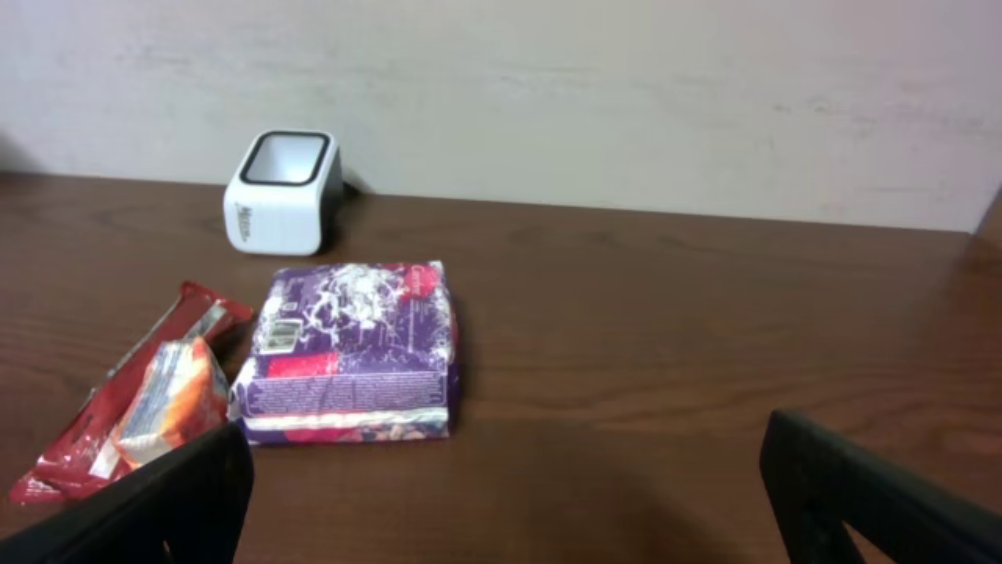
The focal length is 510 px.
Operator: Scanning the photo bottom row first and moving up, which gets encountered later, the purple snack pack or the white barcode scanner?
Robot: the white barcode scanner
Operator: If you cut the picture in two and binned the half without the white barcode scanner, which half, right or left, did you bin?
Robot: right
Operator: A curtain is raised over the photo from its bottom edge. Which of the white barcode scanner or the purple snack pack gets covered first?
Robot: the purple snack pack
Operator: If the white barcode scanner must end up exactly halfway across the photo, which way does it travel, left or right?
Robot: right
